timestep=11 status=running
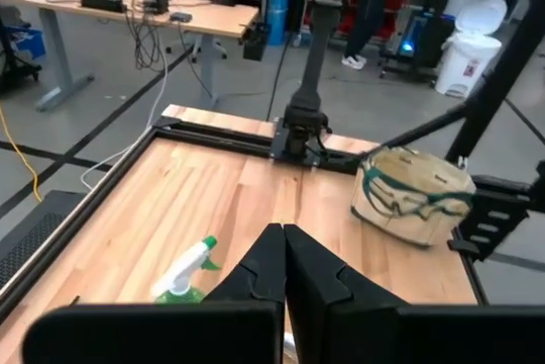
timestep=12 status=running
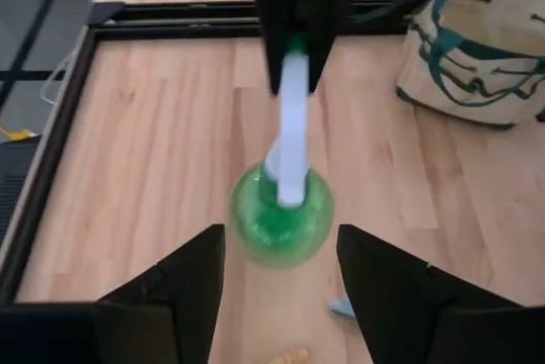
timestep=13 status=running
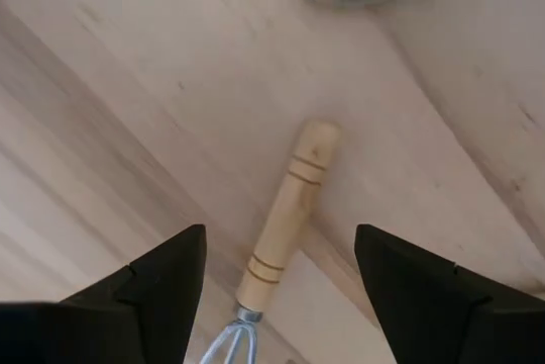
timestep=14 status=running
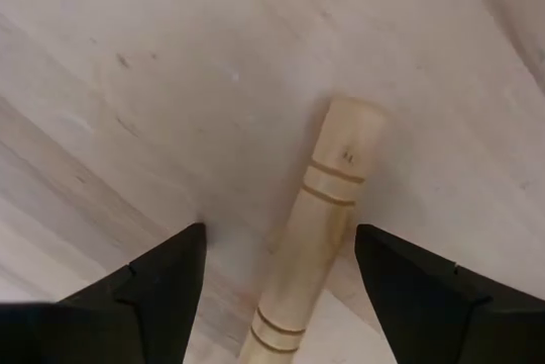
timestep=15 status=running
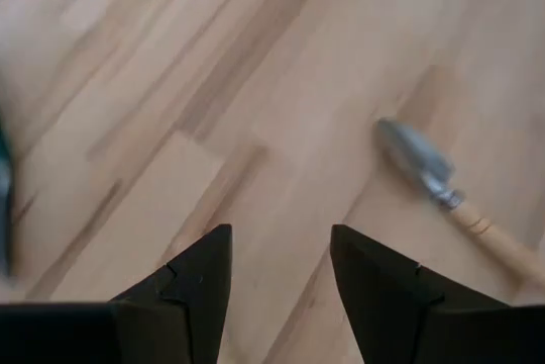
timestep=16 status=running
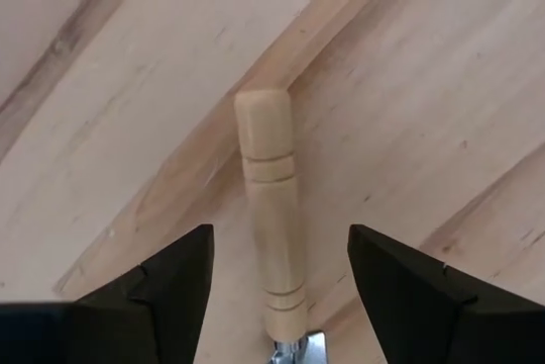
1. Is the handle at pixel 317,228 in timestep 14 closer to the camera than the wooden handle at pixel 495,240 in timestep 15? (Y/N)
Y
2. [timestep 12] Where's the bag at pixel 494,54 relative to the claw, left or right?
right
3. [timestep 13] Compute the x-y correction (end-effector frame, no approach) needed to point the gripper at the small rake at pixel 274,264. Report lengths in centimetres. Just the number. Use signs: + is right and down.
(-0.1, +3.1)
